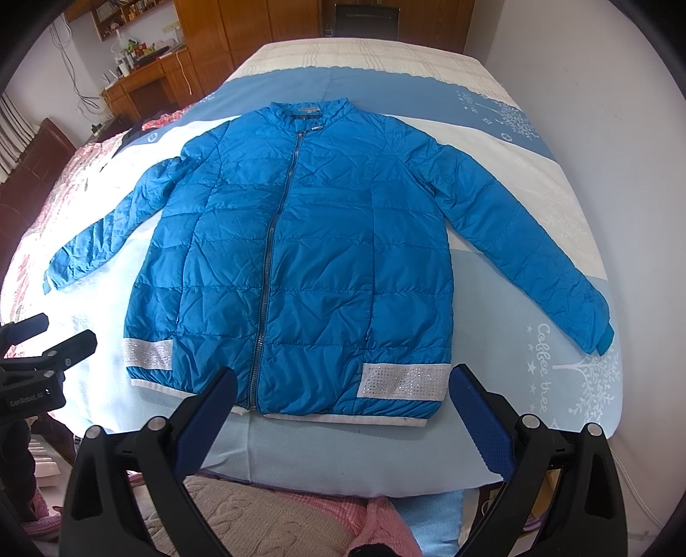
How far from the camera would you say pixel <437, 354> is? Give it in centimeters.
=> 25.8 cm
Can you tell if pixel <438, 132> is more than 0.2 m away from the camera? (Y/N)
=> Y
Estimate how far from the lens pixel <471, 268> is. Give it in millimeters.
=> 327 mm
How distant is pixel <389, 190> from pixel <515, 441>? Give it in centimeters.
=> 35.2 cm
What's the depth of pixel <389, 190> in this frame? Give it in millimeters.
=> 353 mm
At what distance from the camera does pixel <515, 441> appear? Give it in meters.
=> 0.057 m
